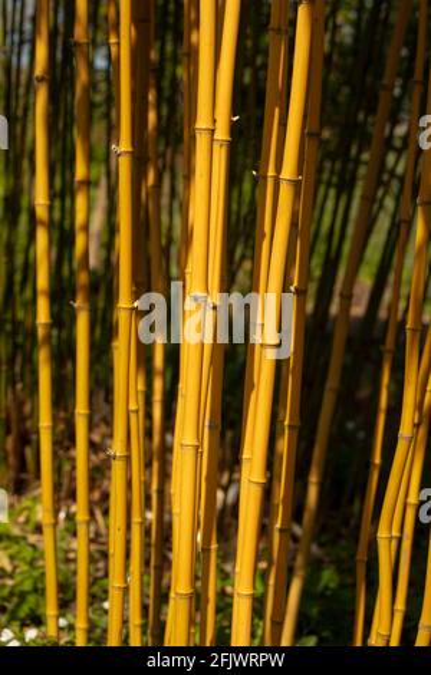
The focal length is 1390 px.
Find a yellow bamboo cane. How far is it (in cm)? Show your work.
Position in the image: (135, 503)
Edges: (135, 319), (135, 644)
Size in pixels = 644 − 319 = 325 px
True size ≈ 48.0 cm
Distance = focal length × true size ÷ size in pixels = 1390 × 48.0 ÷ 325 = 205.3 cm
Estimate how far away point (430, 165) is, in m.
1.782
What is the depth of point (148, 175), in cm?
200.1
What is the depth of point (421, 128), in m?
1.958
